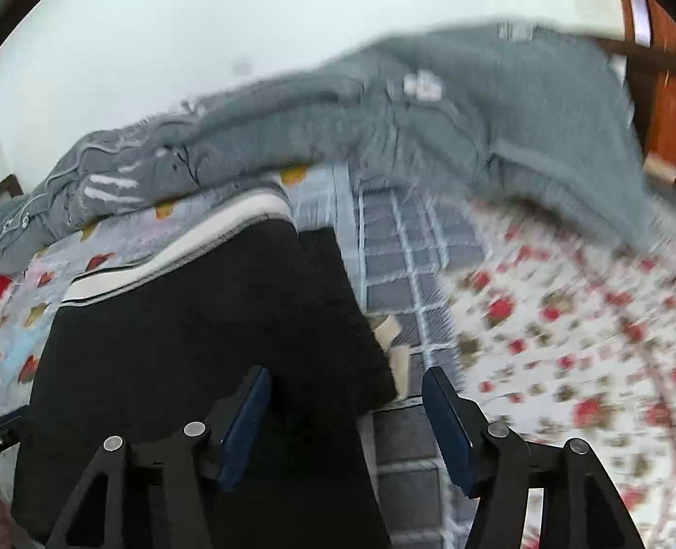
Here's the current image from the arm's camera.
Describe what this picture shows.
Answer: Two gripper fingers reach over a bed-like surface covered with patterned fabrics, with a dark piece of clothing in front and a bunched-up grey-blue garment lying across the back.
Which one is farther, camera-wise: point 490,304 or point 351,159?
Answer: Point 351,159
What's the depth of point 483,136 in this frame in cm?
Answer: Approx. 33 centimeters
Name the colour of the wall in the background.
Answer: White
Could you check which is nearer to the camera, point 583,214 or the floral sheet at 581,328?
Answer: The floral sheet at 581,328
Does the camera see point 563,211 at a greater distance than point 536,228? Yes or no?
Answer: No
